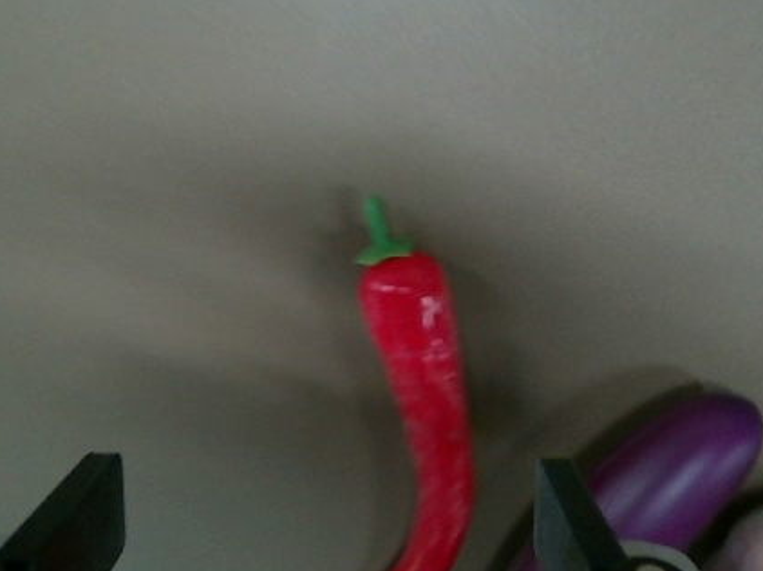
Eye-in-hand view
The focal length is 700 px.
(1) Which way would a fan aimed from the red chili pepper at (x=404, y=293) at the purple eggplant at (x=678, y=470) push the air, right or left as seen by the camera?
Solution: right
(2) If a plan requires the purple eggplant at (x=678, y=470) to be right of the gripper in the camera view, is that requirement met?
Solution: yes
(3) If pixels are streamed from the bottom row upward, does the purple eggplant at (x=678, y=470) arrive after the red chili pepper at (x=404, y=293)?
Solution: no
